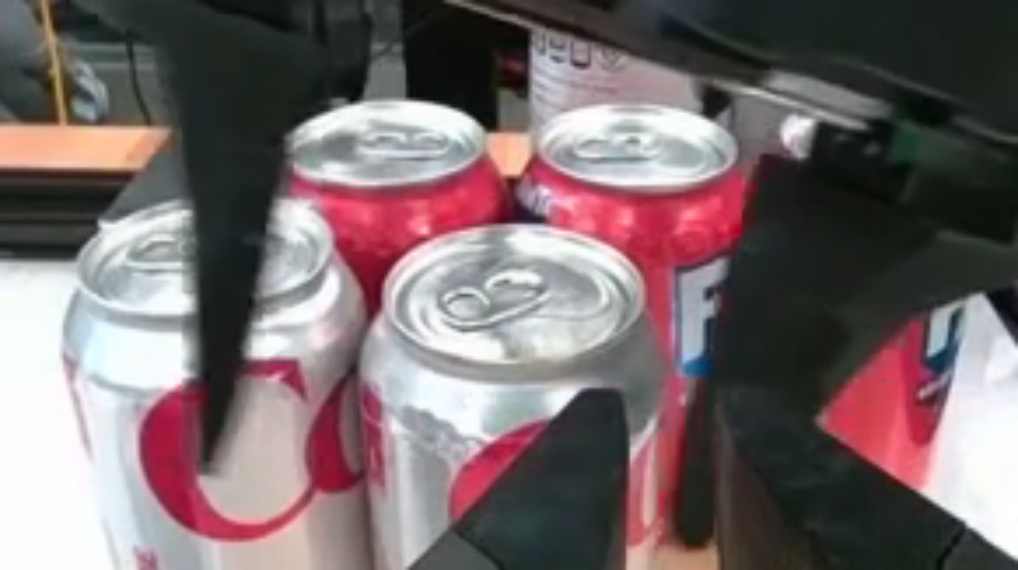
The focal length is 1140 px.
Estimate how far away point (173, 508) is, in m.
0.22
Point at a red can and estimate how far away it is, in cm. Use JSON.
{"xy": [393, 173], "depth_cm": 28.8}
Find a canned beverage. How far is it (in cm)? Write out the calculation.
Position in the image: (239, 540)
Opposite edges: (85, 435), (354, 424)
Apparent span = √((354 - 85)² + (435 - 424)²) = 269 px
True span ≈ 5.2 cm
Depth = focal length × true span / apparent span = 1140 × 5.2 / 269 = 22.0 cm
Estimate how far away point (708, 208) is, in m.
0.29
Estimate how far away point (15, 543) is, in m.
0.40
